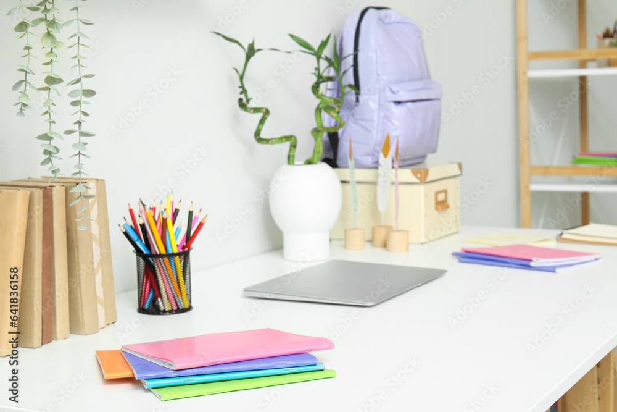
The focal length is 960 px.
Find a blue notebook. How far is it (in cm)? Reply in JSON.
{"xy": [223, 367], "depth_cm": 107.1}
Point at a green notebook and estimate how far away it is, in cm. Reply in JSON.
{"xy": [236, 384], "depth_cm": 106.3}
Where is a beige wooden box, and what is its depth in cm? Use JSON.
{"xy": [415, 201], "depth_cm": 184.8}
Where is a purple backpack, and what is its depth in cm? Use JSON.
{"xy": [384, 91], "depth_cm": 189.7}
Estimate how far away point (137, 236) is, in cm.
131.2
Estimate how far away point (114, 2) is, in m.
1.446
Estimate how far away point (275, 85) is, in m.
1.853
